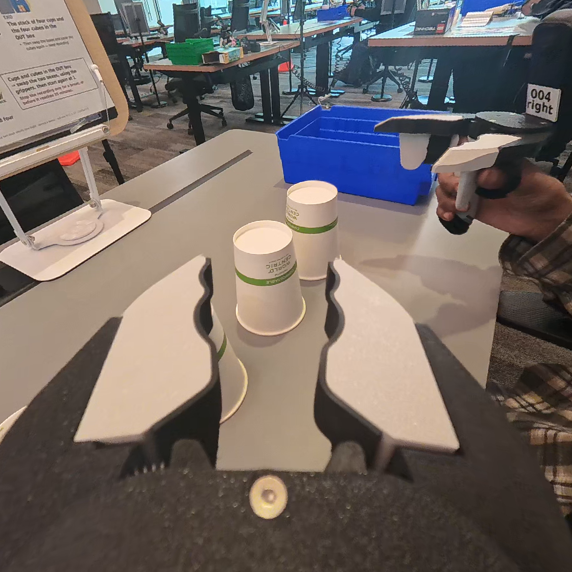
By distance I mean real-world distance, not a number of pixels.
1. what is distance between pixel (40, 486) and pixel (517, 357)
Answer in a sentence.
The straight-line distance between pixel (40, 486) and pixel (517, 357) is 145.7 cm.
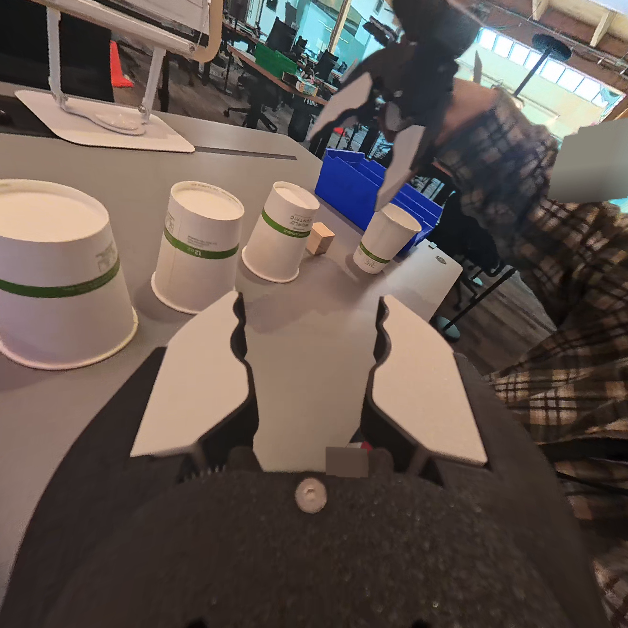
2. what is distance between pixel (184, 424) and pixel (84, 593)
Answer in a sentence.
The straight-line distance between pixel (184, 424) and pixel (84, 593) is 3.0 cm.
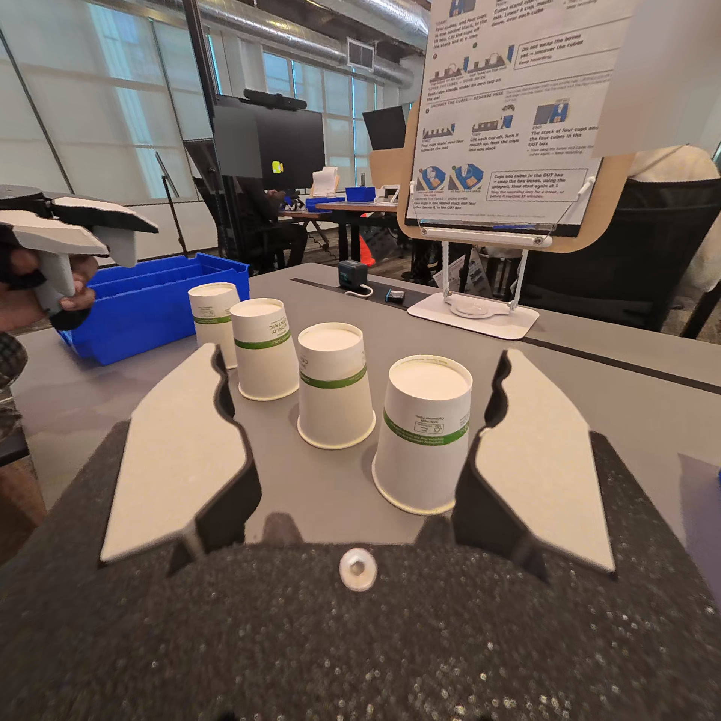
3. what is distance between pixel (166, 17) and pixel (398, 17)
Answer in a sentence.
The straight-line distance between pixel (166, 17) and pixel (398, 17) is 291.3 cm.
